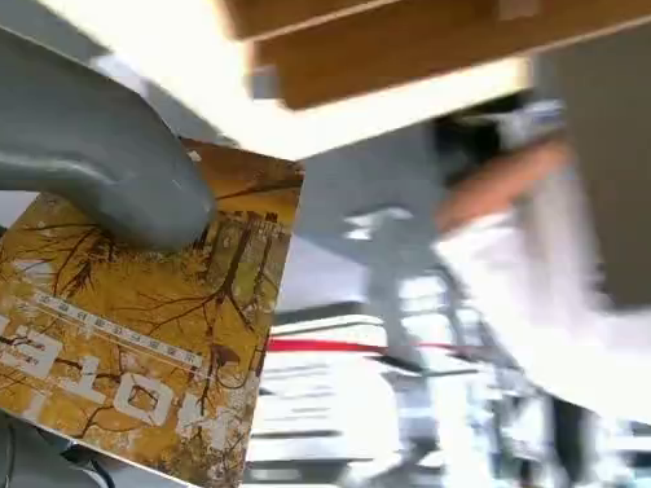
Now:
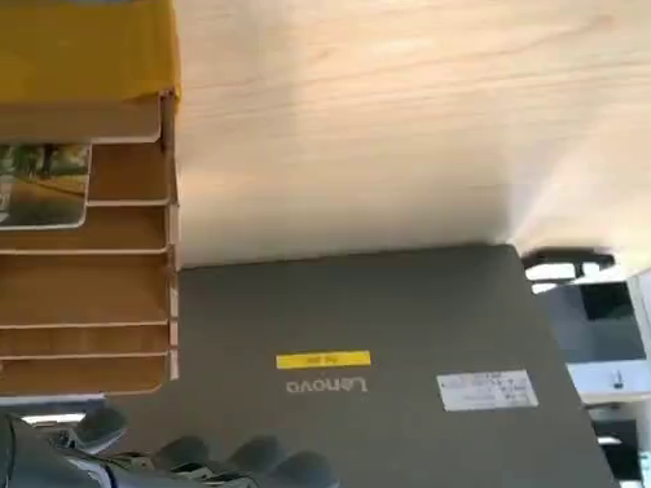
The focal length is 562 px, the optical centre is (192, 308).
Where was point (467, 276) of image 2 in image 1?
out of view
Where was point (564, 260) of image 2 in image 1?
out of view
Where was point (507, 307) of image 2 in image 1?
out of view
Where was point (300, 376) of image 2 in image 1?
out of view
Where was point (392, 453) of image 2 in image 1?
out of view
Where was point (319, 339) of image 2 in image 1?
out of view
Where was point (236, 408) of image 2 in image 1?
out of view
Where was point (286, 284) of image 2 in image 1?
out of view
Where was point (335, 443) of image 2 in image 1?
out of view
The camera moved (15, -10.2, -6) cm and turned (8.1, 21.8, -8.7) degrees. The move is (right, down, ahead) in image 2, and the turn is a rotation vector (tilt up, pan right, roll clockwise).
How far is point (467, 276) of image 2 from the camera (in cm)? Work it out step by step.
Match in image 1: out of view, so can't triangulate
Depth by eye ≈ 47.7 cm
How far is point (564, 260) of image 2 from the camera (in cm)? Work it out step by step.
Match in image 1: out of view, so can't triangulate
Depth by eye ≈ 53.0 cm
